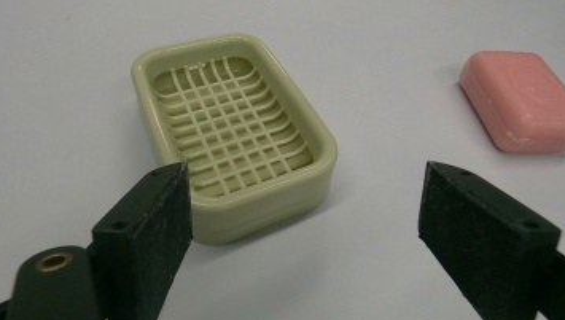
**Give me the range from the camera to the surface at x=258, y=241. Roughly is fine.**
Approximately 17 cm.

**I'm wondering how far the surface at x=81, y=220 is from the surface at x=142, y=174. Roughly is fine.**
Somewhere around 4 cm.

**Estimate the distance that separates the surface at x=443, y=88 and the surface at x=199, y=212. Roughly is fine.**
Estimated: 21 cm.

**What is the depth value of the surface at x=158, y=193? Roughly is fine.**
About 8 cm from the camera.

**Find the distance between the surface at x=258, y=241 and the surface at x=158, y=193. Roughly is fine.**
About 10 cm.

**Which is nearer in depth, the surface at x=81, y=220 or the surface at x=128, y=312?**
The surface at x=128, y=312, it seems.

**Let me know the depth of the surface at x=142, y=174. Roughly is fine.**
About 19 cm from the camera.

